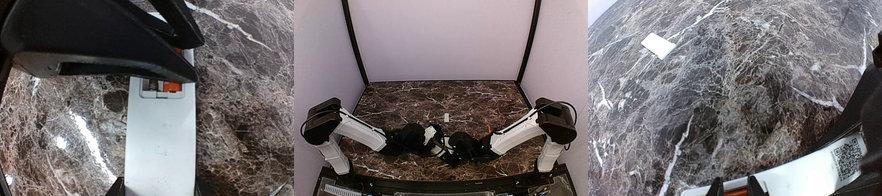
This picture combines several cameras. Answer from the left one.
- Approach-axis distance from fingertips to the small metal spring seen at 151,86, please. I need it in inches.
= 1.1
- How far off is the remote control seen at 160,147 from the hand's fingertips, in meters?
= 0.028
